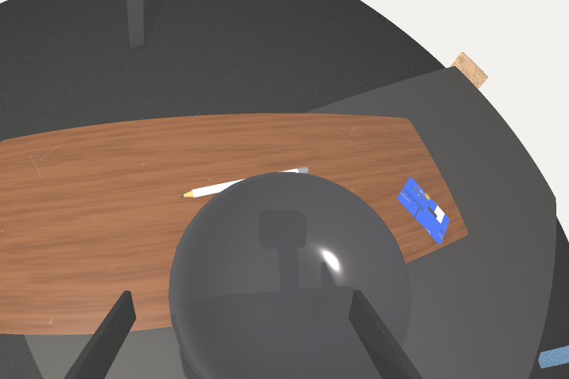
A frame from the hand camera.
Tell the distance of the fingers tips to the bowl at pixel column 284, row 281.
=> 11.5 centimeters
Tell the distance of the fingers tips to the card.
=> 29.6 centimeters
Tell the distance of the fingers tips to the pen.
=> 15.0 centimeters
Tell the distance of the fingers tips to the spot at pixel column 75, row 273.
=> 16.0 centimeters
Tell the distance of the fingers tips to the spot at pixel column 408, row 339.
=> 21.9 centimeters
